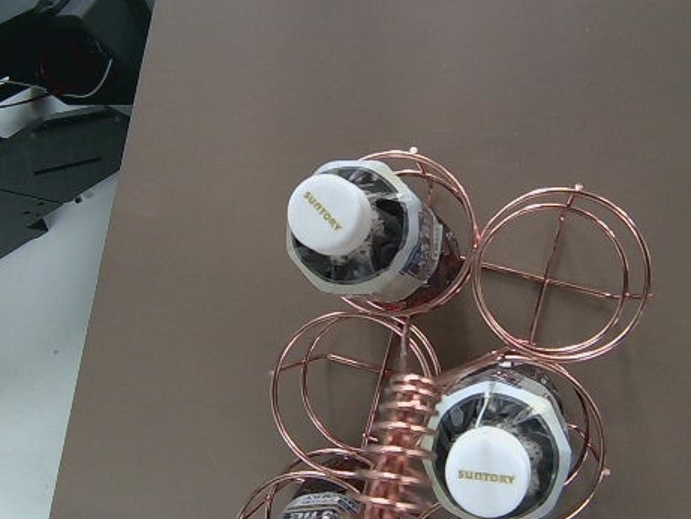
Is the spot at (228,216) in excess of 0.7 meters from the lens?

no

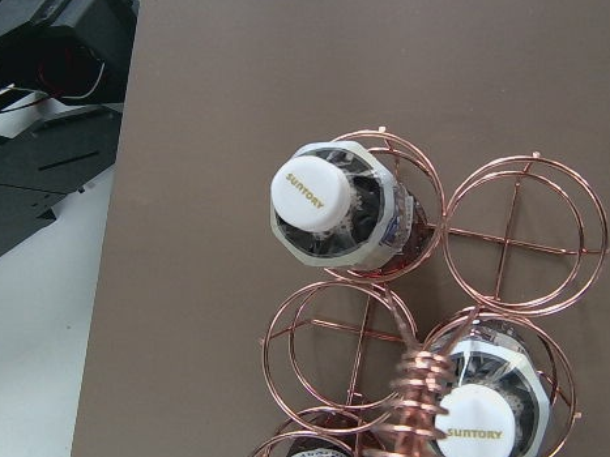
Is the spot at (152,346) in excess of 0.7 meters from the lens?

no

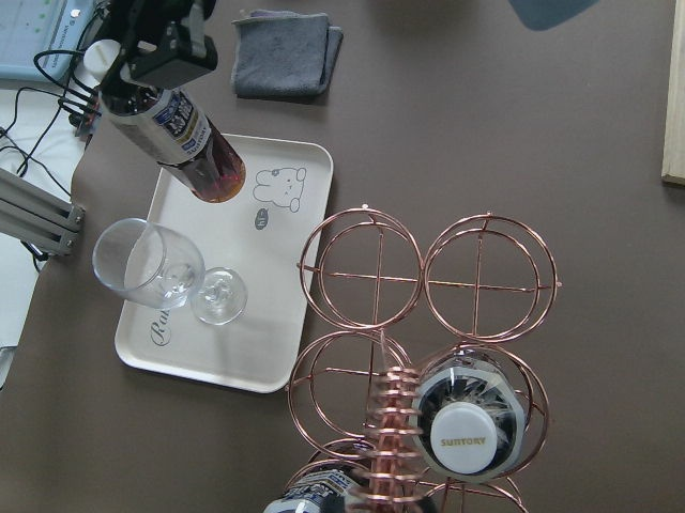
Is the spot at (145,414) in excess of 0.4 meters from the lens?

yes

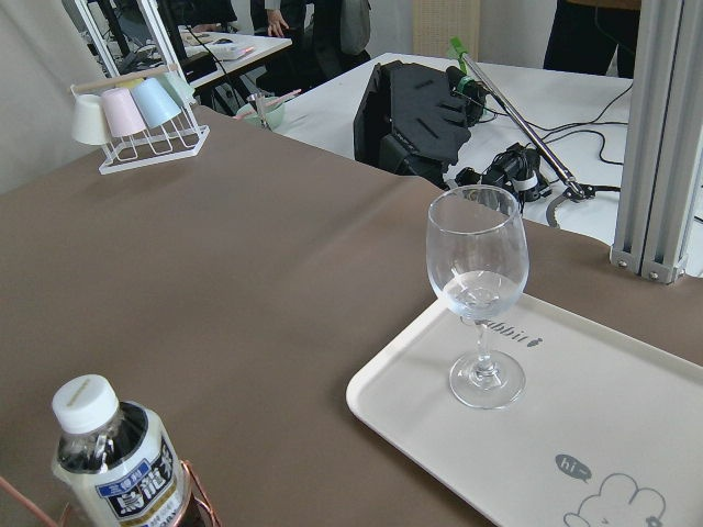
Is the spot at (268,133) in excess of 0.73 meters from the lens?

yes

